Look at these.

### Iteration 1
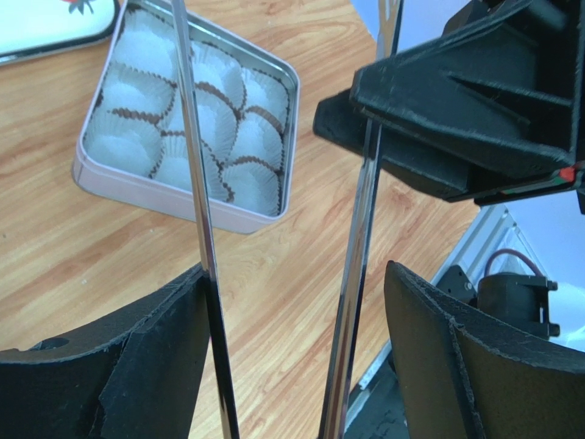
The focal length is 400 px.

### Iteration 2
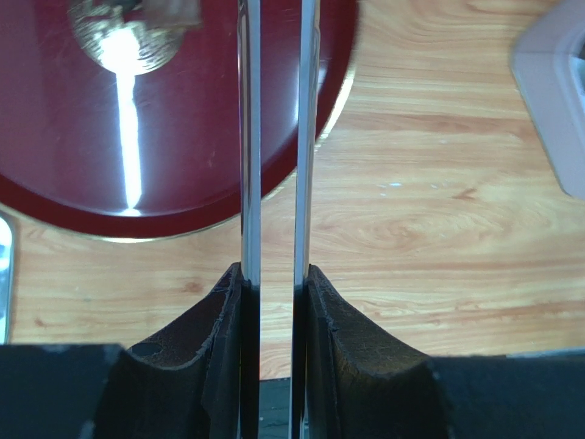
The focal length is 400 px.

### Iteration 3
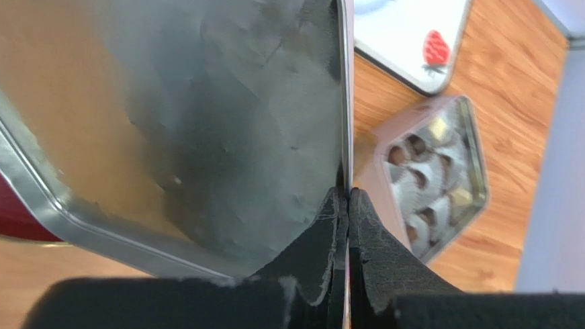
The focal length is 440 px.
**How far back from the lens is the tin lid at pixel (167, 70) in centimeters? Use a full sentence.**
As far as I can tell, the tin lid at pixel (167, 70) is 17.2 cm from the camera.

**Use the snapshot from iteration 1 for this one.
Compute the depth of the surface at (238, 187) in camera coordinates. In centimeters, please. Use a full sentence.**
In camera coordinates, the surface at (238, 187) has a depth of 38.4 cm.

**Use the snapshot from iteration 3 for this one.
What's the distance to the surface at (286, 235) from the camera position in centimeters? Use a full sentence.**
The surface at (286, 235) is at a depth of 19.5 cm.

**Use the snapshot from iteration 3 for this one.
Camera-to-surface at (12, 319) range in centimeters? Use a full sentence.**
The depth of the surface at (12, 319) is 36.7 cm.

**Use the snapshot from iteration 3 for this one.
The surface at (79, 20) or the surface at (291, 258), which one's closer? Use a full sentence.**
The surface at (291, 258) and the surface at (79, 20) differ in depth, and the closer of them is the surface at (291, 258).

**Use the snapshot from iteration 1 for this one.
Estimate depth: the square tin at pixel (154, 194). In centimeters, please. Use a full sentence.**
The image puts the square tin at pixel (154, 194) at a depth of 33.3 cm.

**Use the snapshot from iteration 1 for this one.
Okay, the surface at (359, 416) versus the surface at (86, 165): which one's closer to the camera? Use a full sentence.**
Between the surface at (359, 416) and the surface at (86, 165), the lens is nearest to the surface at (86, 165).

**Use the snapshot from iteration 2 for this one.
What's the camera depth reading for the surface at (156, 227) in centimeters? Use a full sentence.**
Relative to the camera, the surface at (156, 227) sits at a depth of 29.9 cm.

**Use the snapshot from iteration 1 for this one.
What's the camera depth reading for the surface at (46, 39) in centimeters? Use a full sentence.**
Relative to the camera, the surface at (46, 39) sits at a depth of 35.3 cm.

